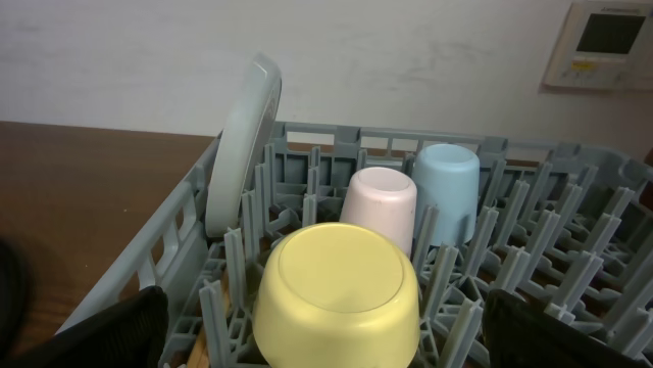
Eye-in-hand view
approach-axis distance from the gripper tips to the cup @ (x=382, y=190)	17.3 centimetres.
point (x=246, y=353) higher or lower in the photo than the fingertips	Lower.
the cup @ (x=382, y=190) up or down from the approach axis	Down.
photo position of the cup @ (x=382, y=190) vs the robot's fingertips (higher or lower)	Higher.
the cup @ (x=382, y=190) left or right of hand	Right.
